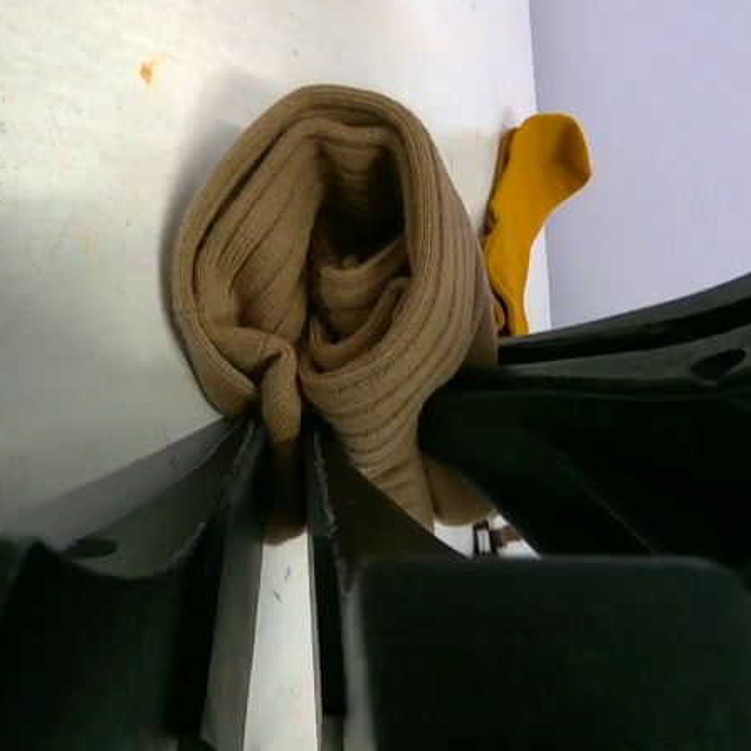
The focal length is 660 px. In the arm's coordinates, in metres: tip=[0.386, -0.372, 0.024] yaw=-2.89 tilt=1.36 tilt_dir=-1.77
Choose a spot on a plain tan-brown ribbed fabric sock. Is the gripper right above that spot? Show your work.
Plain tan-brown ribbed fabric sock: pixel (331, 288)
Where the gripper would land: (285, 430)
Gap right in the image ≈ -0.010 m (as if seen from straight overhead; perspective puts the point's pixel right of the landing spot)
Gap up in the image ≈ 0.028 m
Image right, in the arm's axes = (cos(yaw), sin(yaw)) = (cos(-2.89), sin(-2.89)) = (-0.969, -0.249)
Image up, in the arm's axes = (-sin(yaw), cos(yaw)) = (0.249, -0.969)
Move = gap right * image right + gap up * image up = -0.010 * (-0.969, -0.249) + 0.028 * (0.249, -0.969) = (0.017, -0.025) m
Target = tip + move = (0.386, -0.372) + (0.017, -0.025) = (0.403, -0.397) m
Length of the move = sqrt(0.017^2 + (-0.025)^2) = 0.030 m
Lined up (within 0.02 m)? 0.030 >= 0.02, so no
